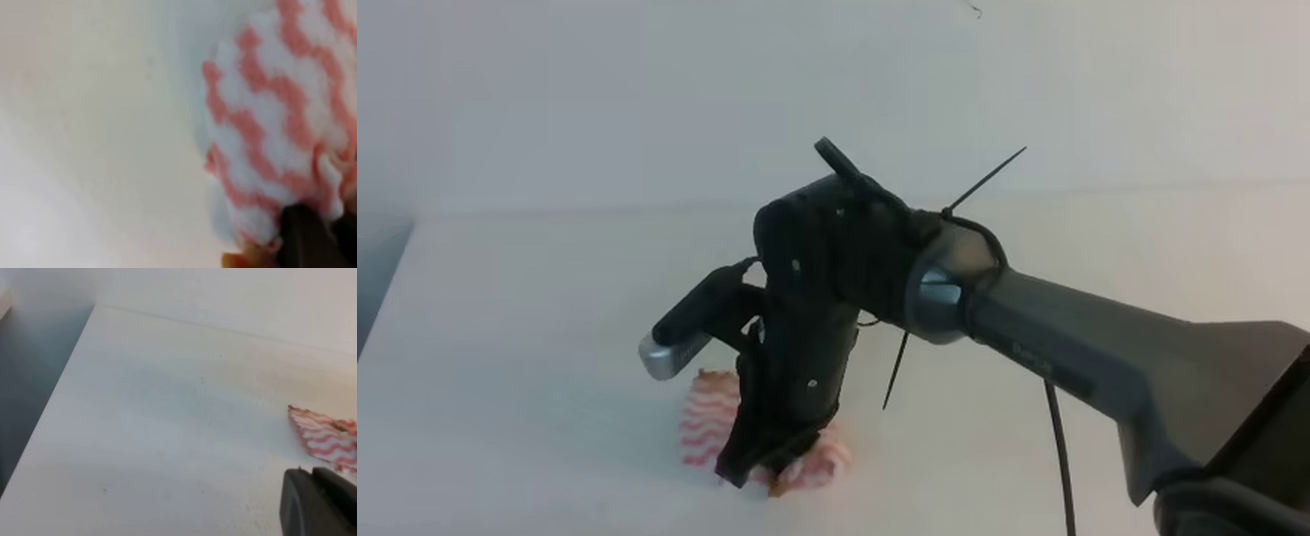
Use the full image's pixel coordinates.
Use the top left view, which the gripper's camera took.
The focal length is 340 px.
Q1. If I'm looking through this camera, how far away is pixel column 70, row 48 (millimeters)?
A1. 129mm.

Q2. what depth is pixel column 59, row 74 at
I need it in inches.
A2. 5.2in.

